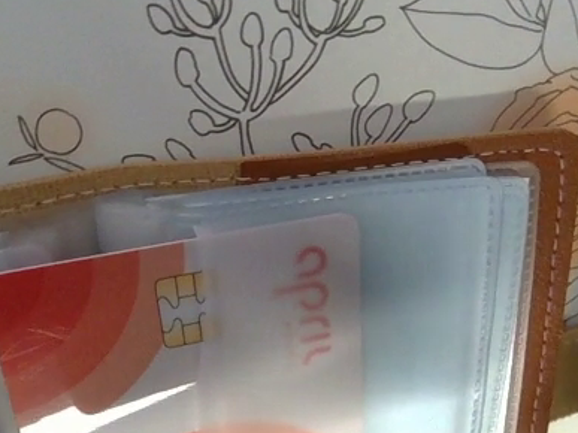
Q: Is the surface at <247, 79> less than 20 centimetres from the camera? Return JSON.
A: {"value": true}
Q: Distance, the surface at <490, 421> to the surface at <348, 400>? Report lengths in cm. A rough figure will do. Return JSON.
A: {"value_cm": 3}
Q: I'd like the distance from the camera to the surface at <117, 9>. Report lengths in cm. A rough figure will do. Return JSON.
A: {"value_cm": 9}
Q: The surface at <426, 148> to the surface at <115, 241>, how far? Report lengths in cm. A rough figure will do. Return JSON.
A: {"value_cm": 5}
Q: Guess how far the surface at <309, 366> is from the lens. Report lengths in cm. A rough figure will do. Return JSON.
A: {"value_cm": 10}
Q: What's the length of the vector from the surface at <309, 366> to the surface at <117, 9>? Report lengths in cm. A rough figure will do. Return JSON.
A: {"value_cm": 6}
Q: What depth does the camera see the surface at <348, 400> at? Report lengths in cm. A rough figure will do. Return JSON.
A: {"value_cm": 11}
